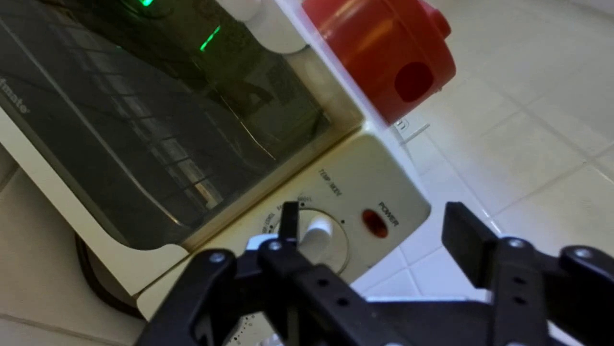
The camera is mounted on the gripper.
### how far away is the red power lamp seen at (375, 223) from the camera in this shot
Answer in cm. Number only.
17.4

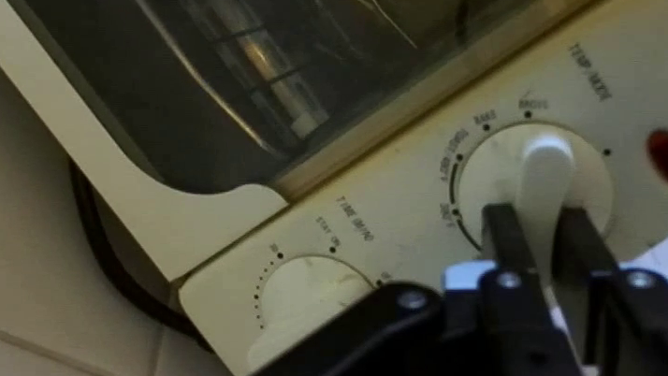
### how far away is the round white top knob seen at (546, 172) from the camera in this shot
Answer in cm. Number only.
15.6

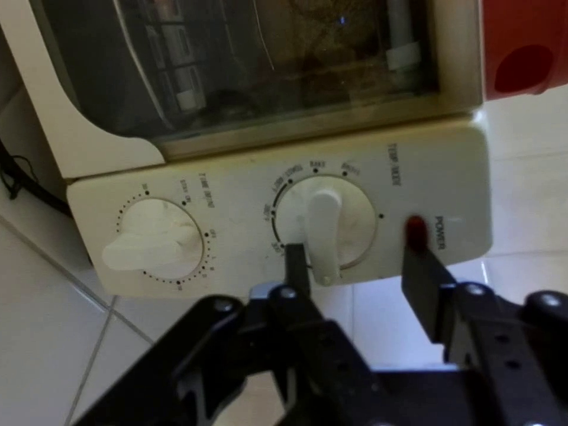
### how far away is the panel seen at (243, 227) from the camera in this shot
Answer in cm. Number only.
17.8

